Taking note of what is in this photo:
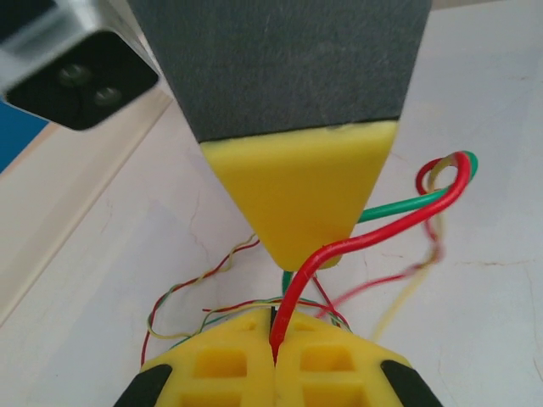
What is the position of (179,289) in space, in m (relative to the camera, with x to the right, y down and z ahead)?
(-0.111, 0.104, 0.401)

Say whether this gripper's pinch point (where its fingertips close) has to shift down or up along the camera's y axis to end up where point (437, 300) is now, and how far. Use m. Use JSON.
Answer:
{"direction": "down", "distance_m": 0.050}

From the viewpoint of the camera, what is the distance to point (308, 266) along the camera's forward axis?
0.237 ft

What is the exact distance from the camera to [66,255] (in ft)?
1.716

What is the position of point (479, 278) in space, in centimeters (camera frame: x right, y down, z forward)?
(18.0, 6.5, 28.6)

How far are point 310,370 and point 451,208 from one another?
31.2 cm

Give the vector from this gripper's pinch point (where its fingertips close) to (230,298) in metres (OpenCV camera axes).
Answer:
(-0.048, 0.071, 0.274)

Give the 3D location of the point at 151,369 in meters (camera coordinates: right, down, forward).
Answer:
(-0.023, 0.032, 0.063)

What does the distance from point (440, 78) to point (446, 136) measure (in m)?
0.109

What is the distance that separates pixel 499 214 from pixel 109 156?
0.614 m

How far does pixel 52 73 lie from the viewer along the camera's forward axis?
0.340 feet

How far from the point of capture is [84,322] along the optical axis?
427 mm

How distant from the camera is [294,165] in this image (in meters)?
0.055

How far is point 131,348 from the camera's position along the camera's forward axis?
1.240 feet

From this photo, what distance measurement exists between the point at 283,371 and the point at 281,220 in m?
0.028

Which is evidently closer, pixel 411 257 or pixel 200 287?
pixel 411 257

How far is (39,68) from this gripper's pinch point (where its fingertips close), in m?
0.104

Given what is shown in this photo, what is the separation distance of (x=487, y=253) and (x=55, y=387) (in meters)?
0.486

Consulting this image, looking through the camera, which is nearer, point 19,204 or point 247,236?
point 247,236

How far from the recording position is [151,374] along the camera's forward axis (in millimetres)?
61

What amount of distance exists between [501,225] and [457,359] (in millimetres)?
129

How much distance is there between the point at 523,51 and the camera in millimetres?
415

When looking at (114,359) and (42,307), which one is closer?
(114,359)

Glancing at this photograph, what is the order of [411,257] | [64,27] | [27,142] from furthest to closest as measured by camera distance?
[27,142] > [411,257] > [64,27]

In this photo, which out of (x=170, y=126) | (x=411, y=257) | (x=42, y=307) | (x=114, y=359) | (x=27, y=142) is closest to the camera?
(x=411, y=257)

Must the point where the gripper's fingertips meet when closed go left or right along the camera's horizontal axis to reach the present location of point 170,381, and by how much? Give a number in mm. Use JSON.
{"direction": "left", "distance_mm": 19}

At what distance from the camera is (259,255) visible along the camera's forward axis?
0.387m
